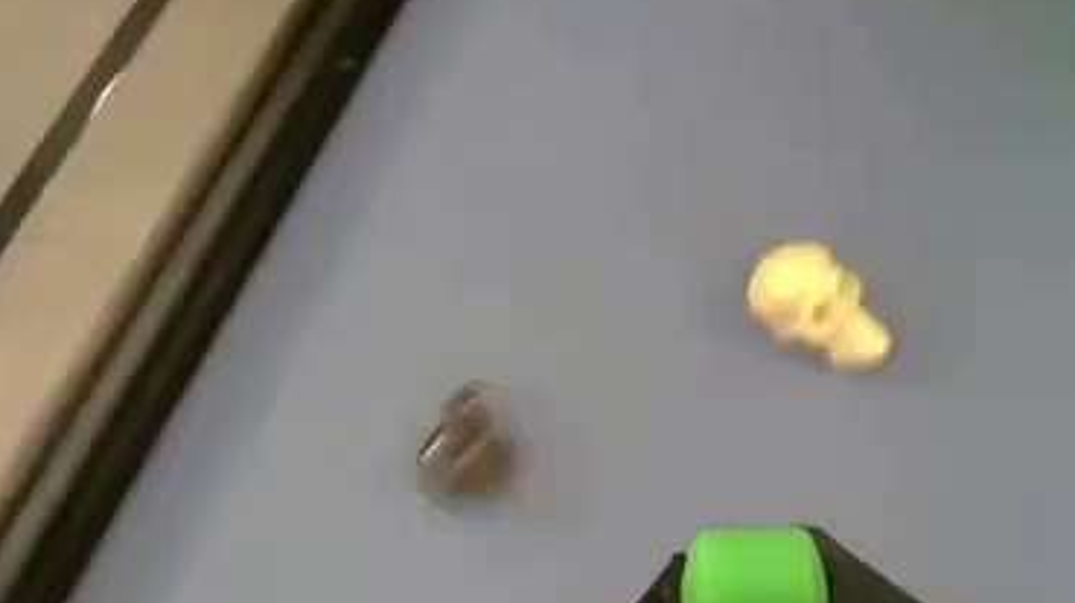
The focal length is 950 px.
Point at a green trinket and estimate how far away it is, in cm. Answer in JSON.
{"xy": [755, 586], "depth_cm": 8.5}
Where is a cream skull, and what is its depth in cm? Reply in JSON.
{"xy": [814, 301], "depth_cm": 21.1}
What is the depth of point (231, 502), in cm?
23.4
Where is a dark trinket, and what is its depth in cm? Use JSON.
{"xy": [461, 441], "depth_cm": 21.5}
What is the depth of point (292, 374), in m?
0.247
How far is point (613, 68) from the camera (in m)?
0.268
